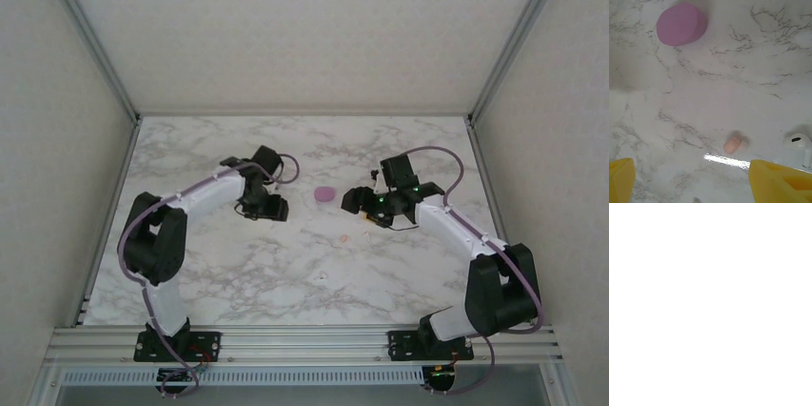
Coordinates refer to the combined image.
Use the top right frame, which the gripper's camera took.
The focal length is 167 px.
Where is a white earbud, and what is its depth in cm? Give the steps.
Location: (800, 146)
Opposite edges: (791, 135), (811, 158)
Span in pixels = √((811 − 791)² + (158 − 135)²) = 30 px
Real span ≈ 2.8 cm
Distance from the camera = focal length × real span ÷ span in pixels = 167 × 2.8 ÷ 30 = 15.6 cm
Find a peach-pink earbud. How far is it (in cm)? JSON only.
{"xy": [733, 145], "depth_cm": 18.2}
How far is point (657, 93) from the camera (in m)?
0.253
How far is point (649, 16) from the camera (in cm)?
23.9
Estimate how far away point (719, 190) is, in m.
0.216
